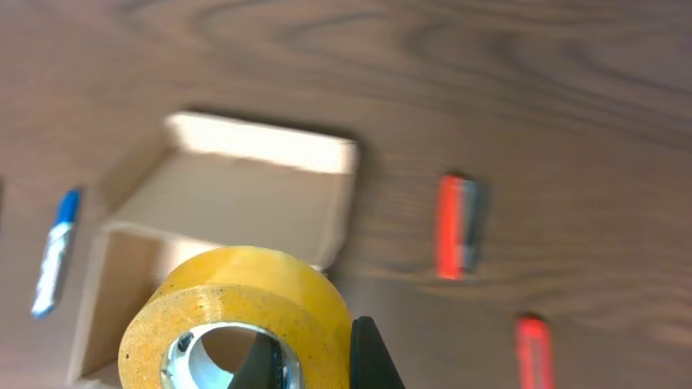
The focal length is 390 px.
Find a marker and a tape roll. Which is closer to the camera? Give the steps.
Marker: pixel (61, 233), depth ~ 43.8 cm
Tape roll: pixel (243, 285), depth ~ 8.4 cm
Compare the depths: 8.4 < 43.8
Closer to the camera: tape roll
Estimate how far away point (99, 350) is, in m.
0.36
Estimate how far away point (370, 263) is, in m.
0.41
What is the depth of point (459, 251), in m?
0.39
